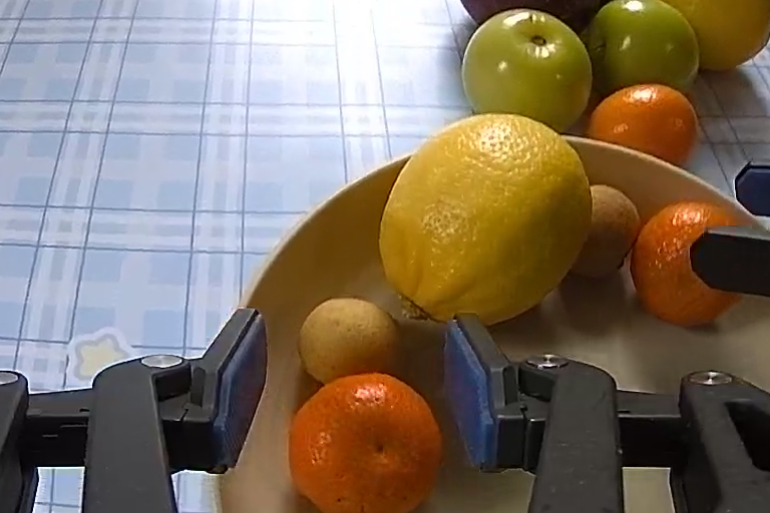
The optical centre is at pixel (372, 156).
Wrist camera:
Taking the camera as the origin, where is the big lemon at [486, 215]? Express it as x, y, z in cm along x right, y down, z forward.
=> [3.4, 1.6, 18.4]
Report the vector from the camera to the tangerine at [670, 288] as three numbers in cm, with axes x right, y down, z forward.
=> [9.5, 4.0, 20.6]
